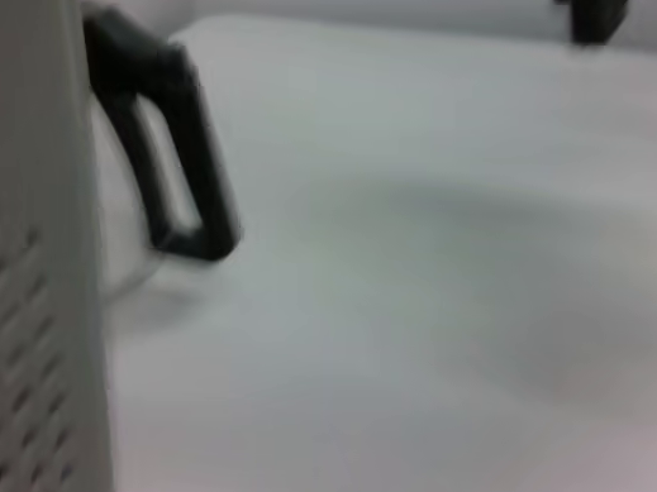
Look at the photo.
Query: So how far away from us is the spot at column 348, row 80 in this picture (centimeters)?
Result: 60.6 centimeters
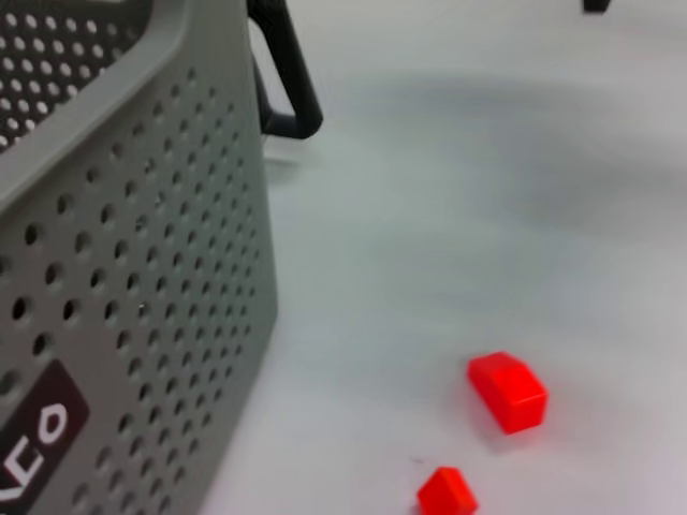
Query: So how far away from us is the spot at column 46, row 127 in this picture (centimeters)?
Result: 12.4 centimeters
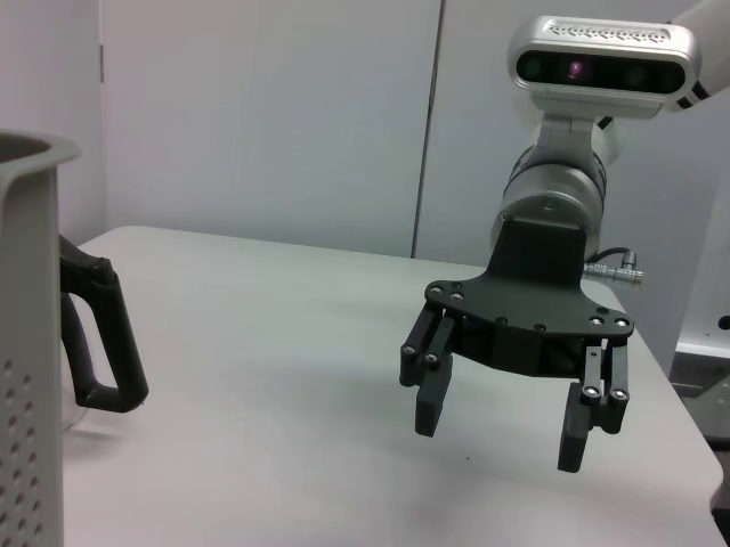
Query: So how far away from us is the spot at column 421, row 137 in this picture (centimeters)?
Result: 83.7 centimeters
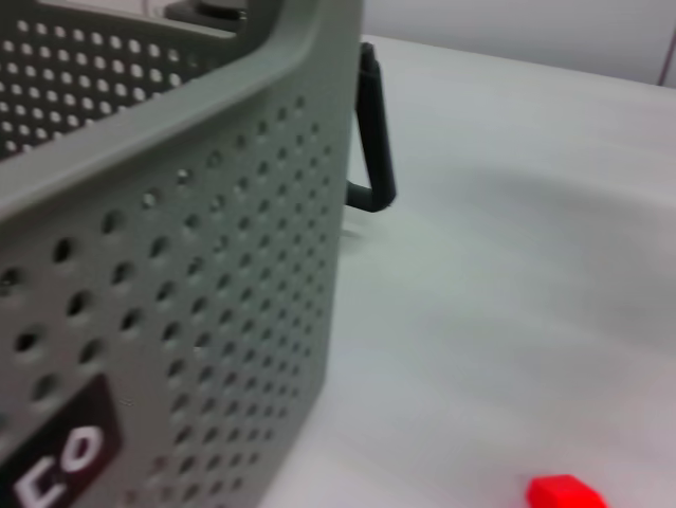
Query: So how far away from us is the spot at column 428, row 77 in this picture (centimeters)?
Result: 67.5 centimeters
